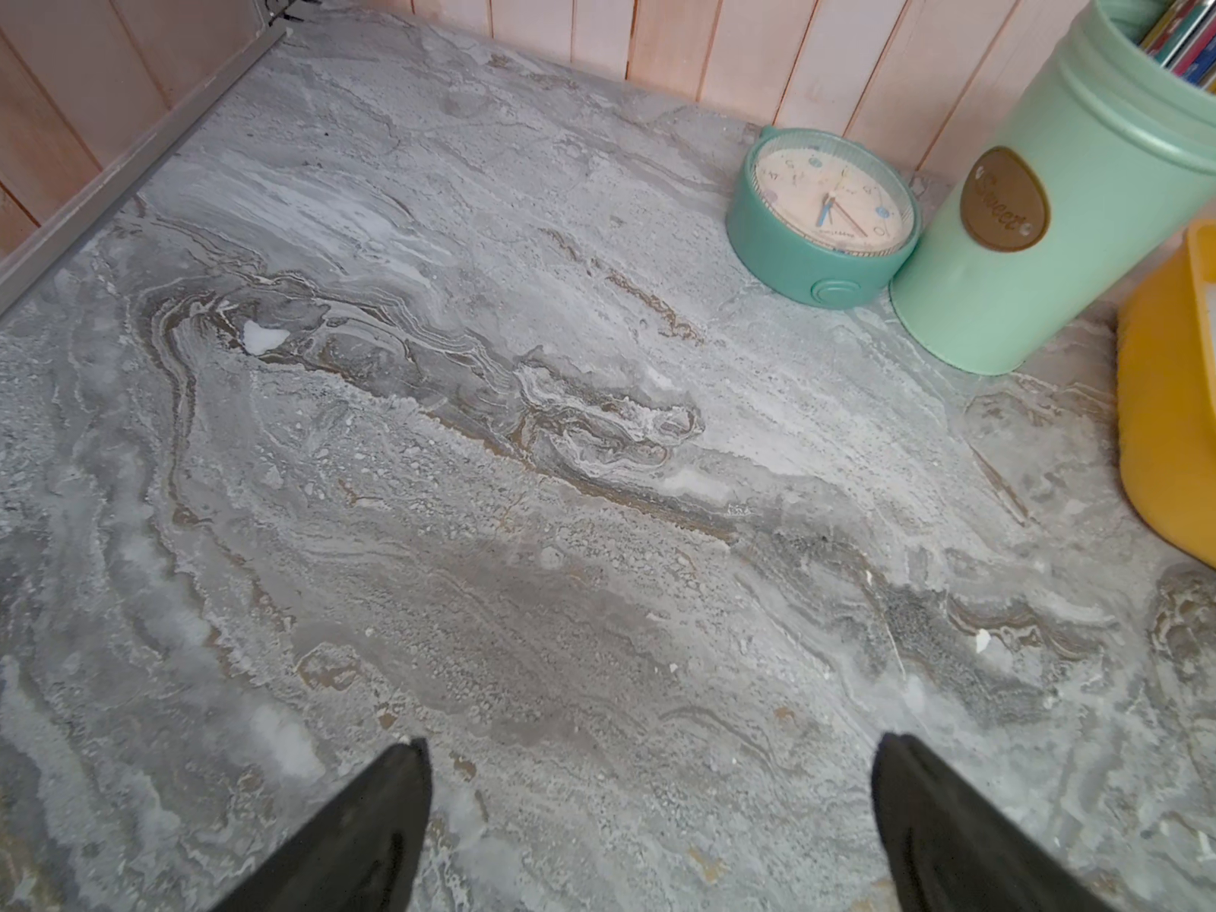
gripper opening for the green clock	112 mm
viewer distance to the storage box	270 mm
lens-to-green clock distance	318 mm
